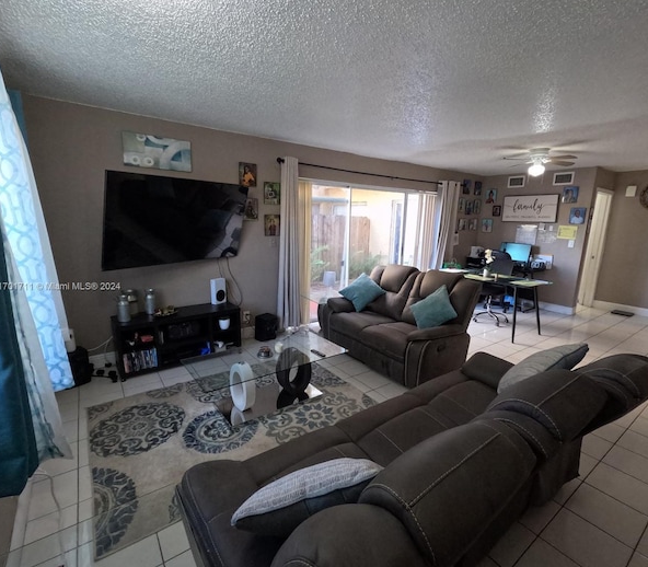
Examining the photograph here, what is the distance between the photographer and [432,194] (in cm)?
561

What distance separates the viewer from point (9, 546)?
1.46 meters

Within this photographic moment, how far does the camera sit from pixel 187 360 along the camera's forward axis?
8.93 feet

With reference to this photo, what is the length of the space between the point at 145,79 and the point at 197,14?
3.29 feet

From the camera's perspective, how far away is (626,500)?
1.72 m

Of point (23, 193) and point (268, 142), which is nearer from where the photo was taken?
point (23, 193)

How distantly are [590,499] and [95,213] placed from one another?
13.9ft

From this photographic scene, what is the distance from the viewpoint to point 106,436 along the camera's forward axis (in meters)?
2.24

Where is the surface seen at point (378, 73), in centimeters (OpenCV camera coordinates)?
(34, -131, 199)

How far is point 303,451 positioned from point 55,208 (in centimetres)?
296

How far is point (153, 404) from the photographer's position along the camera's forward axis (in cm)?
261

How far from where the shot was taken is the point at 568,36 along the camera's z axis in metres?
1.50

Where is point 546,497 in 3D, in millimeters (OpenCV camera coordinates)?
(1108, 1063, 1524)

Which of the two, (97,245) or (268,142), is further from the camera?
(268,142)

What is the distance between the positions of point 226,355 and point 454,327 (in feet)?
6.97

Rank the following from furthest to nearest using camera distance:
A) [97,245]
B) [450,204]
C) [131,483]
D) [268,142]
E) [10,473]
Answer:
1. [450,204]
2. [268,142]
3. [97,245]
4. [131,483]
5. [10,473]

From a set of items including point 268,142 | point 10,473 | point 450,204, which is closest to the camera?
point 10,473

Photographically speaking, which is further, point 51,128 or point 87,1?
point 51,128

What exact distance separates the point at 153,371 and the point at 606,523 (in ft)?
11.5

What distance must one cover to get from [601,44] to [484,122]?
4.32ft

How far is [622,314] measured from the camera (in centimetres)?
521

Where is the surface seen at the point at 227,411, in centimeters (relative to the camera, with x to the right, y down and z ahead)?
(-76, 101, 253)

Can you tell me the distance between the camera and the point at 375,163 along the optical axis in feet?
15.7
